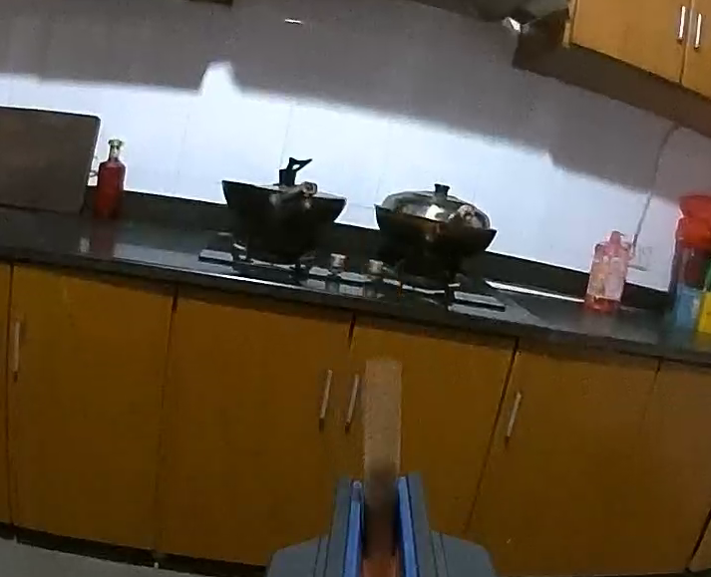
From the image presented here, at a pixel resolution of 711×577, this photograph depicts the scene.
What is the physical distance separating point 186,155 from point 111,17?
0.519 meters

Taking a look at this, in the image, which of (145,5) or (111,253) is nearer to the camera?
(111,253)

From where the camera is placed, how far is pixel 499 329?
1.356 meters

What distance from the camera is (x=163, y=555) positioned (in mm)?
1363

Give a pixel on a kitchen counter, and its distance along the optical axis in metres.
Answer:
(143, 250), 1.347 metres

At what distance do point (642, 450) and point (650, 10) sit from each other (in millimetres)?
1227

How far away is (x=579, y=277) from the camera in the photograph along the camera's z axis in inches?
76.54

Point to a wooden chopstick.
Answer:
(382, 430)

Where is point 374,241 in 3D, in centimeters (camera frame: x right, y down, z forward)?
(5.6, -13.9, 182.2)

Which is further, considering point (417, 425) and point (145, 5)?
point (145, 5)

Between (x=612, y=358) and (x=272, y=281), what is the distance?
2.720 ft

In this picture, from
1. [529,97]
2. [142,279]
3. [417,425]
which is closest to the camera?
[142,279]

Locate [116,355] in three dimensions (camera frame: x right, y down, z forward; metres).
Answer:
(-0.516, 0.137, 1.251)

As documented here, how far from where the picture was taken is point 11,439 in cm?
125.3

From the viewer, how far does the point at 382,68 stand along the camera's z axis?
5.851 ft

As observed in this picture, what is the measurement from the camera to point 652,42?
149.2cm

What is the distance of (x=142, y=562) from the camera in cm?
137.3

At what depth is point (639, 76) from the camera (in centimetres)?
157.2

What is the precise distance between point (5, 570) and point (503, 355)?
129.6cm
